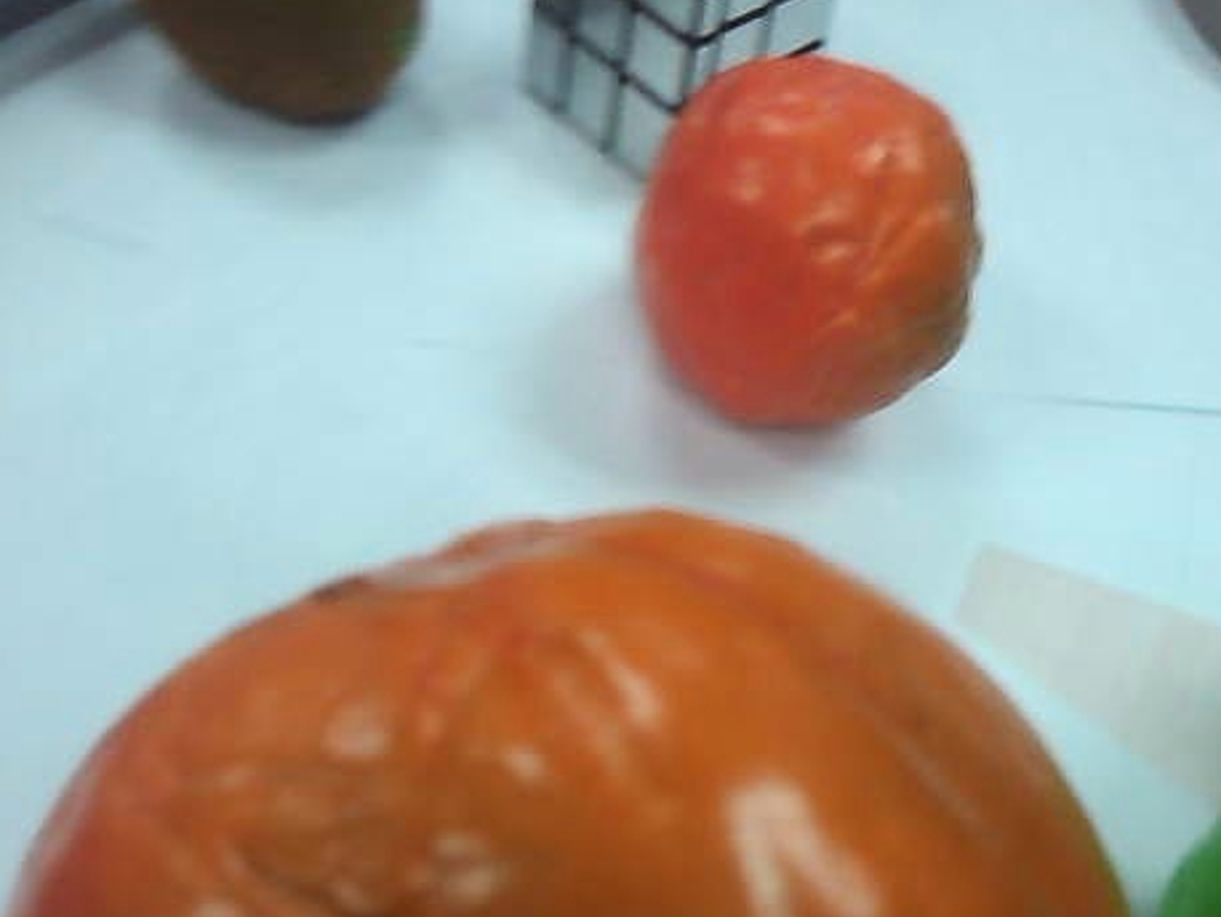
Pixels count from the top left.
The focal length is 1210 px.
**Question:** Keeping the silver puzzle cube @ (627, 38) visible while masking the kiwi, from which side of the image should a card slide in: right or left?
**Answer:** left

**Question:** To get the kiwi sliding away from the orange fruit @ (806, 225), which side of it do I hit, right or left, camera view?
**Answer:** right

